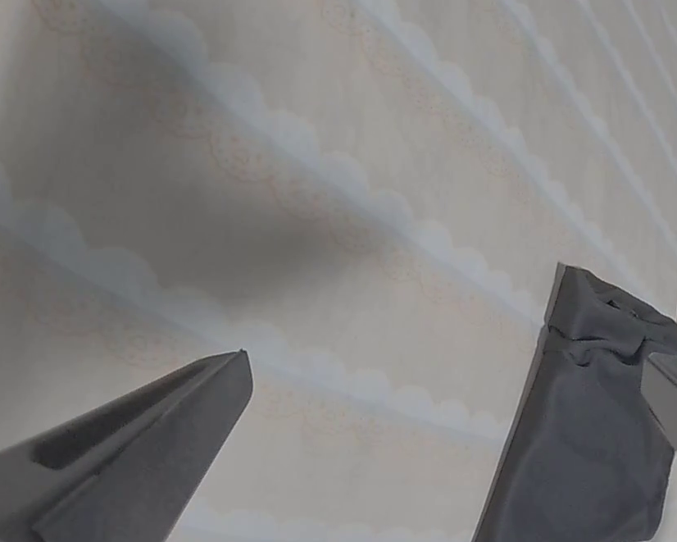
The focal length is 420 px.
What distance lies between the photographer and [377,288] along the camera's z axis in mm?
195

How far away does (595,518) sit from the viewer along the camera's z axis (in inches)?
12.48

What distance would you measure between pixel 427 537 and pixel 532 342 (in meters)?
0.13

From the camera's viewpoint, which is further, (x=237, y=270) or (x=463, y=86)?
(x=463, y=86)

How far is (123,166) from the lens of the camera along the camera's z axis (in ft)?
0.45

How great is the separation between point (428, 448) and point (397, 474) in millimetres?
21

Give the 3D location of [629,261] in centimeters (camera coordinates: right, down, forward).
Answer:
(25.1, 0.3, 32.0)

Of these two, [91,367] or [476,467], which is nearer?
[91,367]

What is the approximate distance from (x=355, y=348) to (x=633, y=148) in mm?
304

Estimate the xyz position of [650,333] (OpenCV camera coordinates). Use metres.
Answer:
(0.268, 0.070, 0.319)

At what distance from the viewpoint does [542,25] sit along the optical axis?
224 millimetres

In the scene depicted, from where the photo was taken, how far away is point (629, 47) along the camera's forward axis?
0.934 ft

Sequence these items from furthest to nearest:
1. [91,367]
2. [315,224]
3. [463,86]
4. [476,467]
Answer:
1. [476,467]
2. [463,86]
3. [315,224]
4. [91,367]

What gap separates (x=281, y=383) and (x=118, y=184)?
0.319 feet

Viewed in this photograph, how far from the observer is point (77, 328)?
0.14 meters

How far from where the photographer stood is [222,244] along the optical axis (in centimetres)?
16.0

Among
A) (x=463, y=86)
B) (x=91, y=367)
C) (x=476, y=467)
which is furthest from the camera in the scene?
(x=476, y=467)

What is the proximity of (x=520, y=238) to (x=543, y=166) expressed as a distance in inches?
2.02

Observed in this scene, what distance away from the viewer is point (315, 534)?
7.80 inches

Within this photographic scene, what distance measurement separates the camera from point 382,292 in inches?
7.77

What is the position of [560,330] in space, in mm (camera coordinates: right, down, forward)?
(140, 45, 256)

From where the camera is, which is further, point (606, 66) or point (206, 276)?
point (606, 66)

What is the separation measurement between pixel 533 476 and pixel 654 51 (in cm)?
41.1
